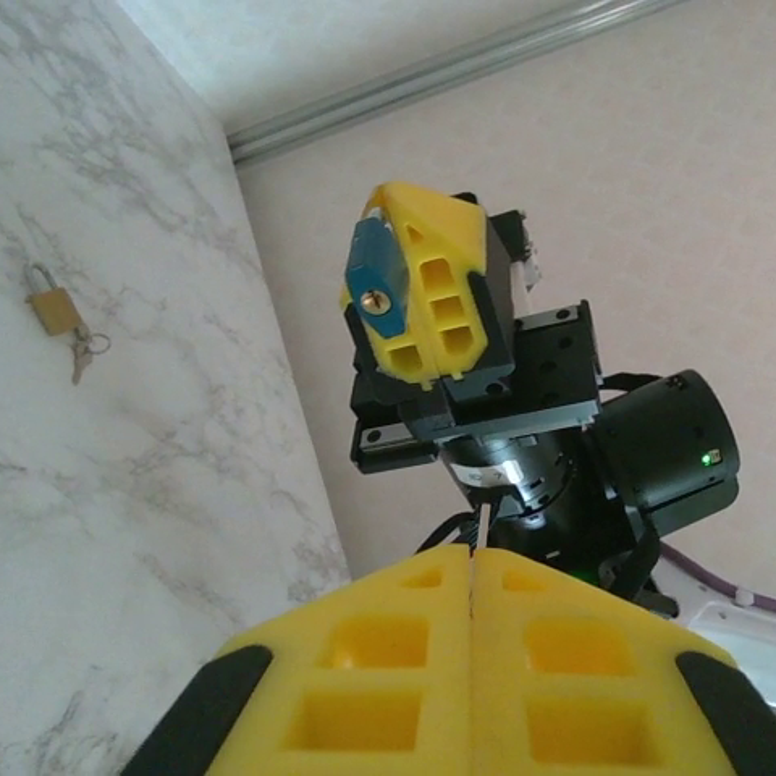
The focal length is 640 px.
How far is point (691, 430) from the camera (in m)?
0.288
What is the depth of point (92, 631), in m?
0.314
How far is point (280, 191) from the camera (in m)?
0.871
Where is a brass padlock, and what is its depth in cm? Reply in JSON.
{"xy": [50, 299], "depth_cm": 35.9}
